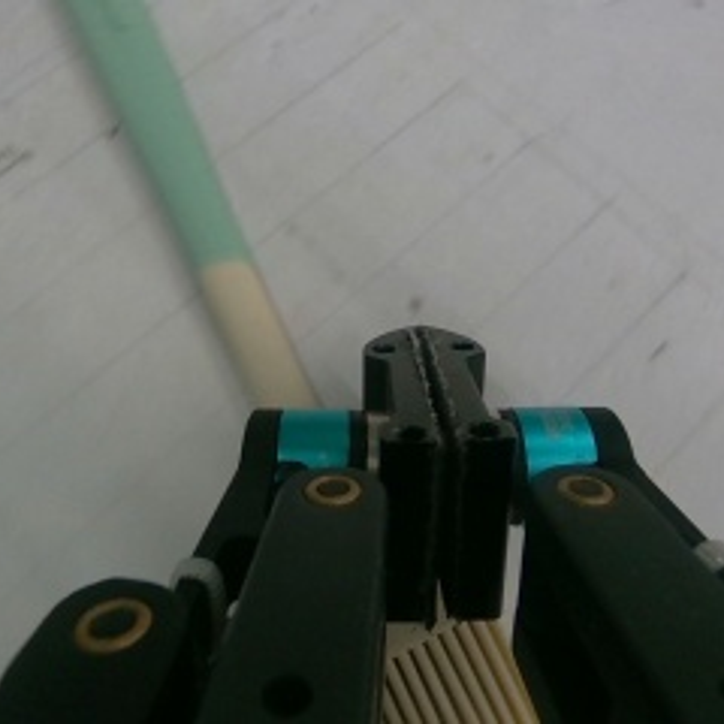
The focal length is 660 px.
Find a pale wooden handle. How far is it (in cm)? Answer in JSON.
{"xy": [257, 336], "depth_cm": 11.7}
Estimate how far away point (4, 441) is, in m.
0.109
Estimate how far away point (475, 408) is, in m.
0.081
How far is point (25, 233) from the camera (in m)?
0.121
